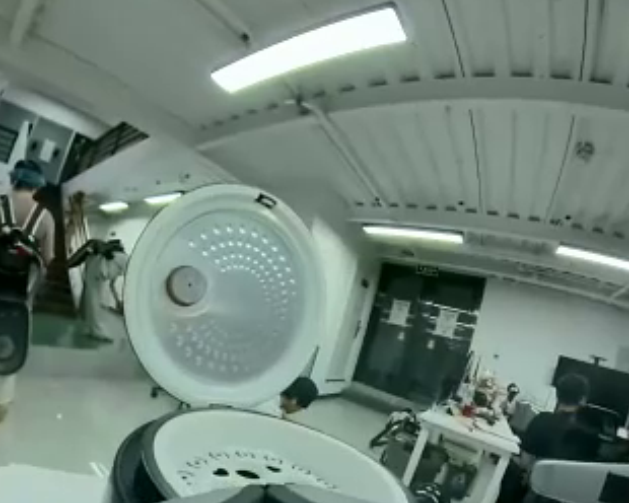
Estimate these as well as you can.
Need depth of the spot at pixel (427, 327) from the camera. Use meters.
Around 4.596 meters.
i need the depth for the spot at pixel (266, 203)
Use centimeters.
Around 38.0 centimeters.
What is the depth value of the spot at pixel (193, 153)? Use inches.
Around 131.9 inches.
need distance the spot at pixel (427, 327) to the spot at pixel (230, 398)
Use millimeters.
Around 4759 millimeters.
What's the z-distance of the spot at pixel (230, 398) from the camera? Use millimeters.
Around 318 millimeters.
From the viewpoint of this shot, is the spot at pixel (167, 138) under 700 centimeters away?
Yes.
